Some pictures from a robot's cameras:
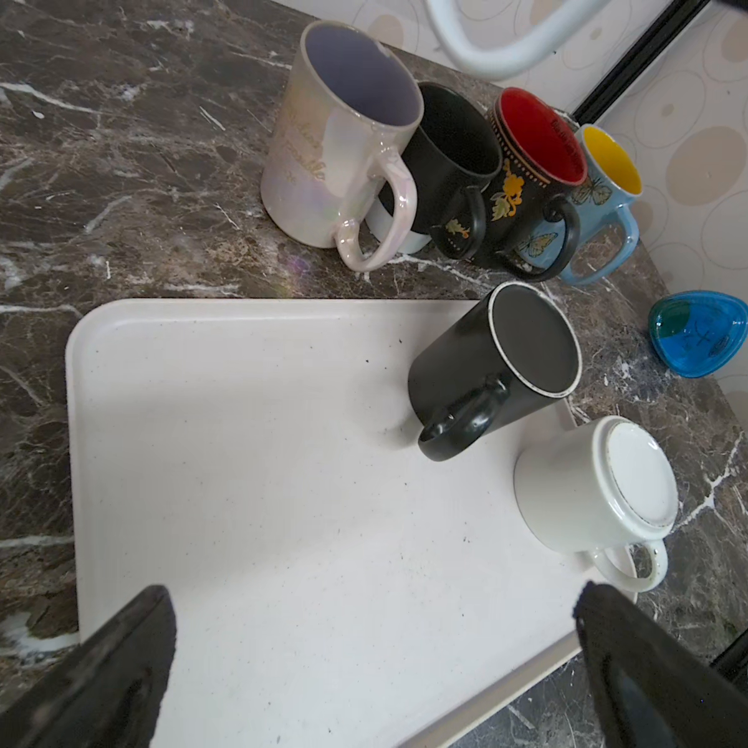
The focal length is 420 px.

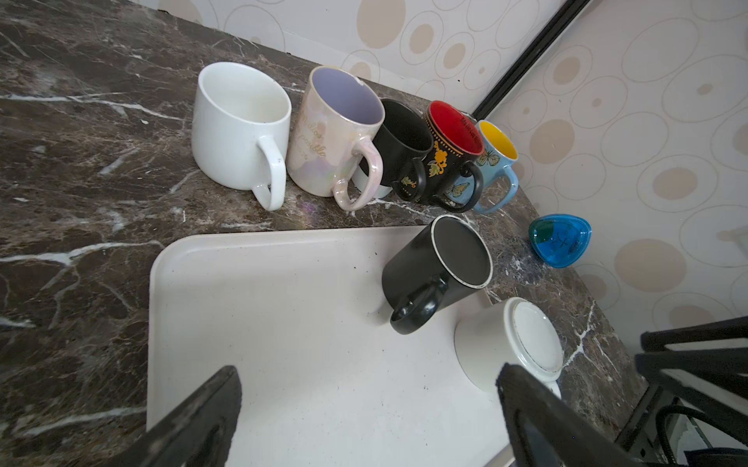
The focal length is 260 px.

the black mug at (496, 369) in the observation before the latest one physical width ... 7.3 cm
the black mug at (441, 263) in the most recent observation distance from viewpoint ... 24.2 cm
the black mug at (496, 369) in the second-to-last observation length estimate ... 12.4 cm
